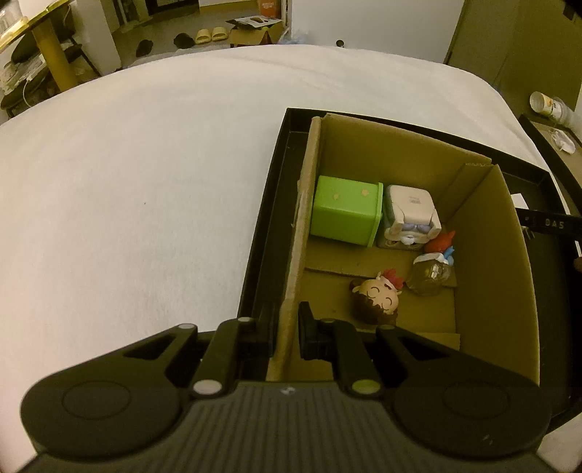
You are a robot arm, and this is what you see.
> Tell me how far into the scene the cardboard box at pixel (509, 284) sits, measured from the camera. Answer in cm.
13.7 centimetres.
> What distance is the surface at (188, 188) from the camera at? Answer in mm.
273 millimetres.
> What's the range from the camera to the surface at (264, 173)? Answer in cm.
28.0 centimetres.
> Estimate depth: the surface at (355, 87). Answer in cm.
36.0 centimetres.
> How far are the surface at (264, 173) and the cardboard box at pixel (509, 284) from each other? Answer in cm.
24.7 centimetres.
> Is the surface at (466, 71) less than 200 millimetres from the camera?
No.
